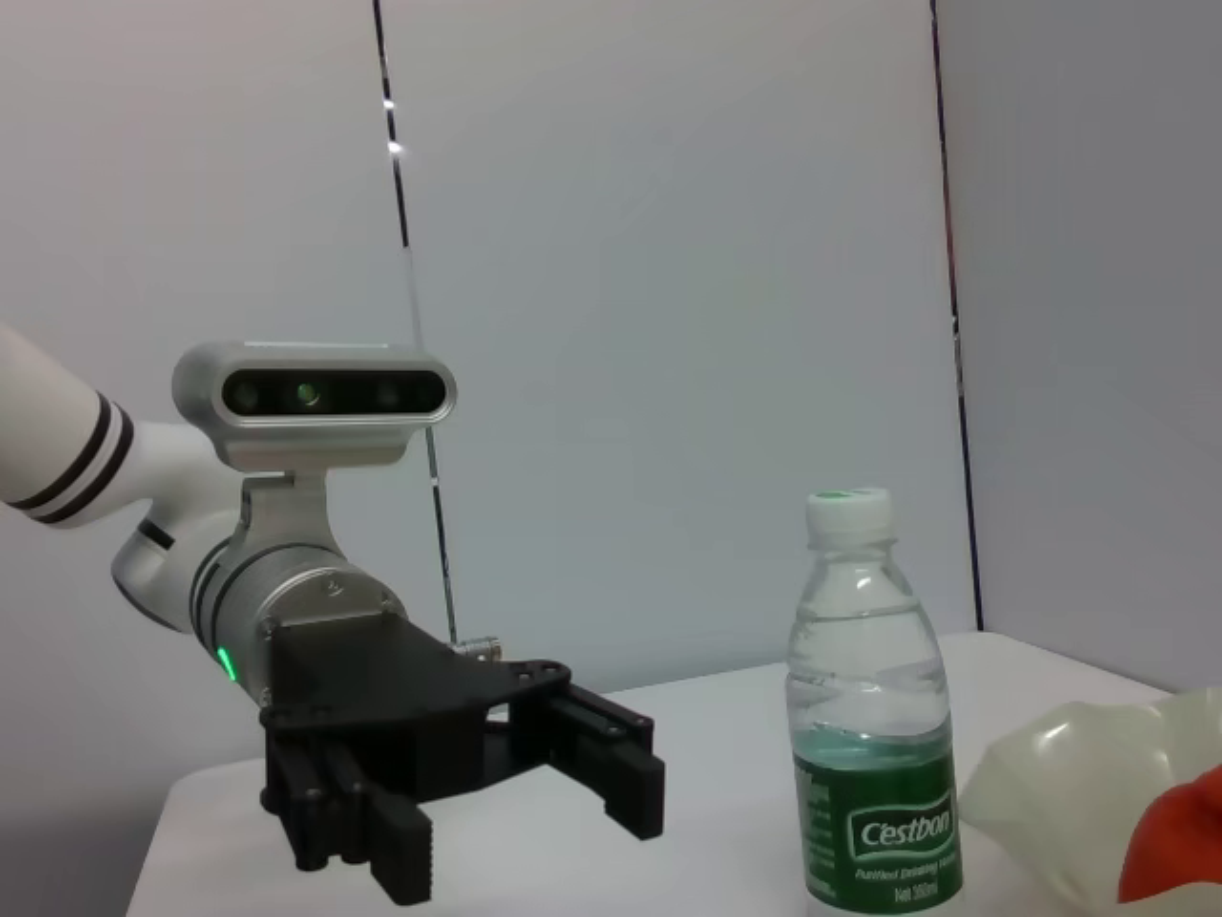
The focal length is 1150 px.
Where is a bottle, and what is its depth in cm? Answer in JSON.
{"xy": [867, 698], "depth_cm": 41.8}
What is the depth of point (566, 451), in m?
0.83
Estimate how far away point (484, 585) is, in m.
0.83
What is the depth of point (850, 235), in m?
0.86
